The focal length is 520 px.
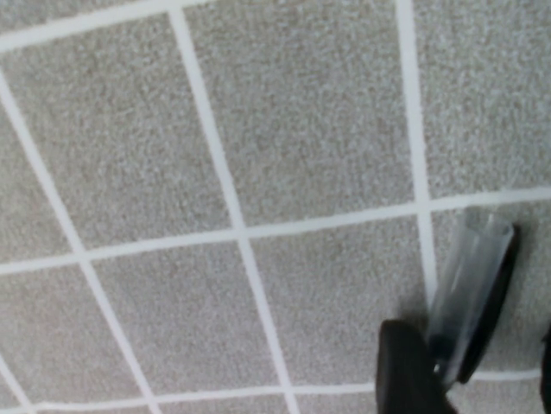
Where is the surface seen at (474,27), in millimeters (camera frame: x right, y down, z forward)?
(32, -29, 86)

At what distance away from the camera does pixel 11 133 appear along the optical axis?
10.4 cm

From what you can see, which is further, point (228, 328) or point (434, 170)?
point (228, 328)

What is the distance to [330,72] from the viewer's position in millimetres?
92

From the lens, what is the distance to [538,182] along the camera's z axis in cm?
9.8

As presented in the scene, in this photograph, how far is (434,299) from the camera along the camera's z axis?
0.372 ft

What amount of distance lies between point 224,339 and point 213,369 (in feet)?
0.04

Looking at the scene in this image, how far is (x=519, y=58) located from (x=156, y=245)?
0.257 feet

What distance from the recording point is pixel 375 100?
94 millimetres

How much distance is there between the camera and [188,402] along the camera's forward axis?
13.8 cm

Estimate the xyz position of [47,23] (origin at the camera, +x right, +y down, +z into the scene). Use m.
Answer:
(-0.040, -0.032, 0.093)

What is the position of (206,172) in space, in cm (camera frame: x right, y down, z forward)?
(-1.4, -0.7, 10.4)

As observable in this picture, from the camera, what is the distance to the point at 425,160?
0.322 ft

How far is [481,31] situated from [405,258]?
0.150 feet

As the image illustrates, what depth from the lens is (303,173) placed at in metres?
0.10

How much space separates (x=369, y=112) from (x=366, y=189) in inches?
0.61

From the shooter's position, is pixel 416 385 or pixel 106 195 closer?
pixel 416 385

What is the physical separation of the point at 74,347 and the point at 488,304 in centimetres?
9.9

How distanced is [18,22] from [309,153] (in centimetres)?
5.6

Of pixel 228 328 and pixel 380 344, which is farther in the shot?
pixel 228 328

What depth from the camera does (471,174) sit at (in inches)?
3.88
